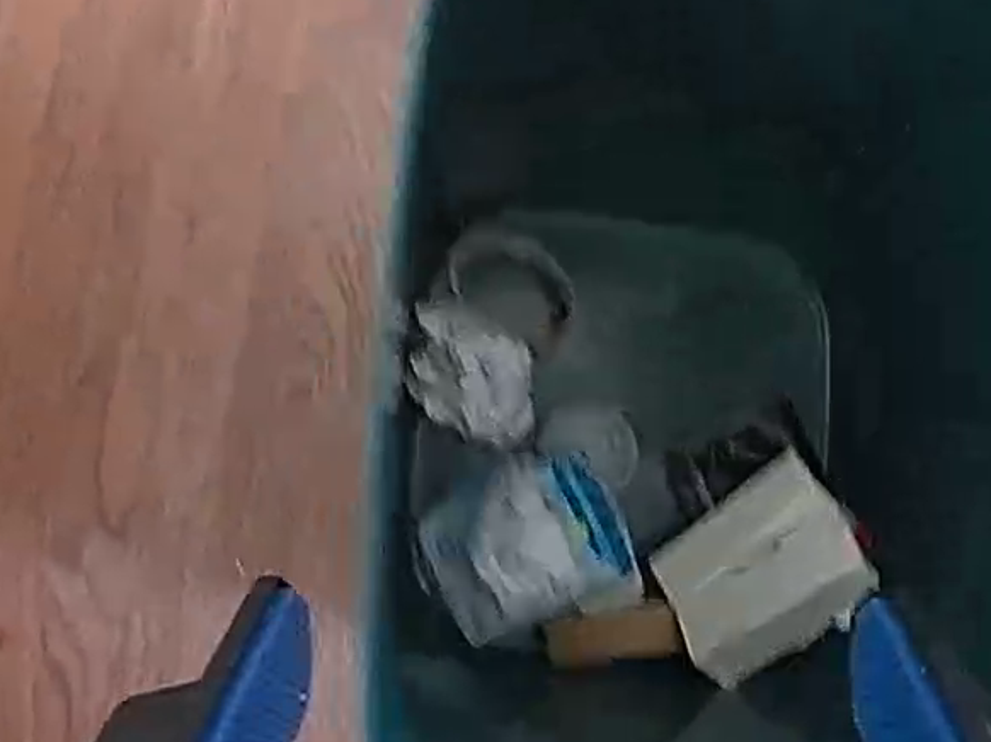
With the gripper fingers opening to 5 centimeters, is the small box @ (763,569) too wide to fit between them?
Yep
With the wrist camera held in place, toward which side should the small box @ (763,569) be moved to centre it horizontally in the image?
left
